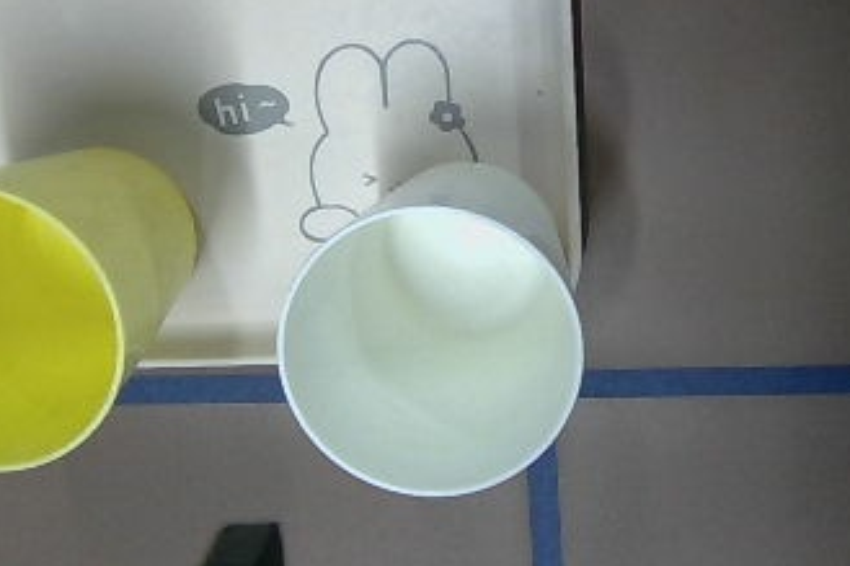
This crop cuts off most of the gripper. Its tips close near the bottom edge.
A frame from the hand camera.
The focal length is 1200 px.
**Under 40 cm from my fingertips to the white IKEA cup at (430, 334)?**
Yes

